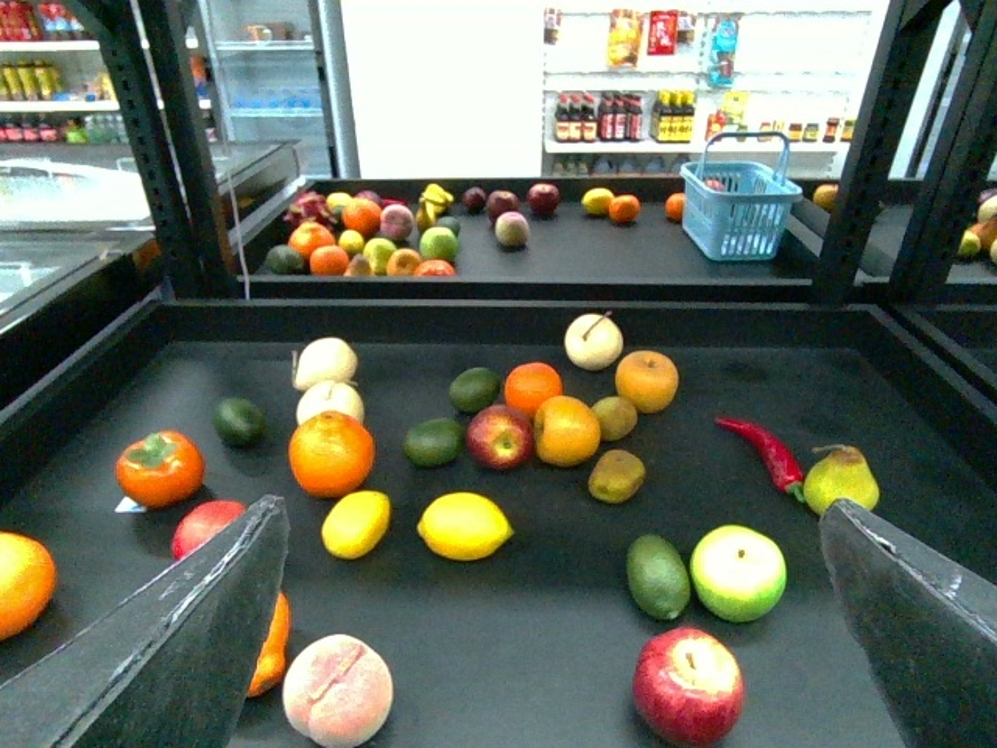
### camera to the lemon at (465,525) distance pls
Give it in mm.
The lemon at (465,525) sits about 625 mm away.

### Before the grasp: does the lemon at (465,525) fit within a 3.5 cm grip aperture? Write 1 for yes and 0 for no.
0

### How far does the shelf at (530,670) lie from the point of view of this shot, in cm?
Around 53.5 cm.

